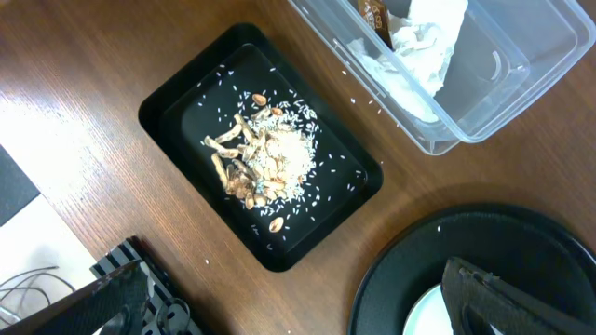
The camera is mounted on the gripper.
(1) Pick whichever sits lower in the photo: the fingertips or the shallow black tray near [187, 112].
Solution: In the photo, the fingertips appear lower than the shallow black tray near [187, 112].
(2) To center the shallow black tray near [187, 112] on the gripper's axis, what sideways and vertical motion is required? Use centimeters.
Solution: To center the shallow black tray near [187, 112] on the tool axis, the gripper moves 15.0 cm to the left and 3.9 cm down.
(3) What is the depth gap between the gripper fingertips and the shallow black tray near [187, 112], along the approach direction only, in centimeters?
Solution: Projected onto the approach axis, the distance from the fingertips to the shallow black tray near [187, 112] comes to 32.7 cm.
